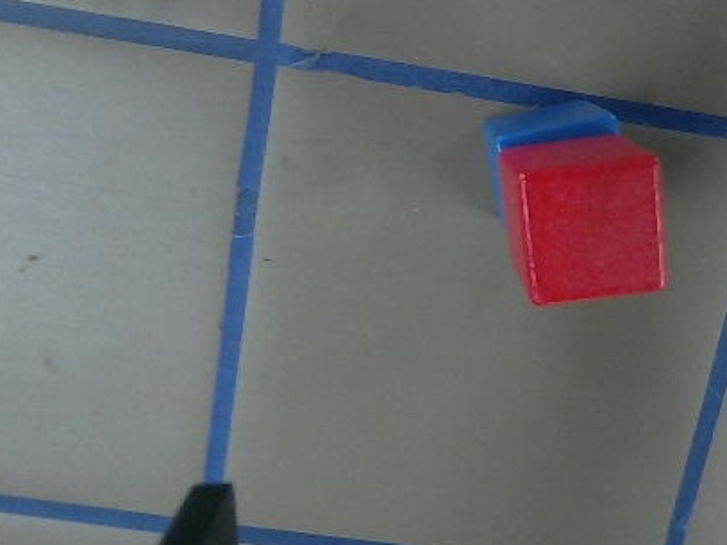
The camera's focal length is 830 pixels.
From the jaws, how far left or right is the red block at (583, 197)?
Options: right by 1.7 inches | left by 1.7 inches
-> right by 1.7 inches
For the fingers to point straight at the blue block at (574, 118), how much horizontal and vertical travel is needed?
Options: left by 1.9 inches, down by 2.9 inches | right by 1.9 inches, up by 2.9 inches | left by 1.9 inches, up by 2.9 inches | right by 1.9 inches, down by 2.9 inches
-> right by 1.9 inches, up by 2.9 inches
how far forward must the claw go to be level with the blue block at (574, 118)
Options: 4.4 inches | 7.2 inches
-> 7.2 inches
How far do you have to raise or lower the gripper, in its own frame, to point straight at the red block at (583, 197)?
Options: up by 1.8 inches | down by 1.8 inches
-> up by 1.8 inches
